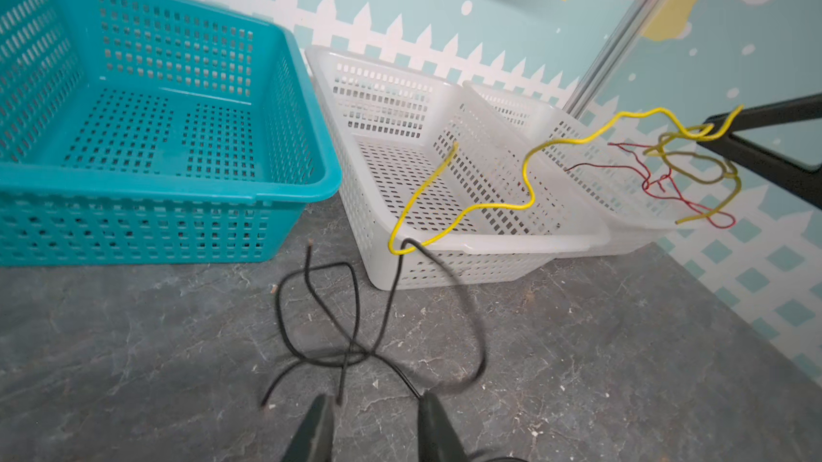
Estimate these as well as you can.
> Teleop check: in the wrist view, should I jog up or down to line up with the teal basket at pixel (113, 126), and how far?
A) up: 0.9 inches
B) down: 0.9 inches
A
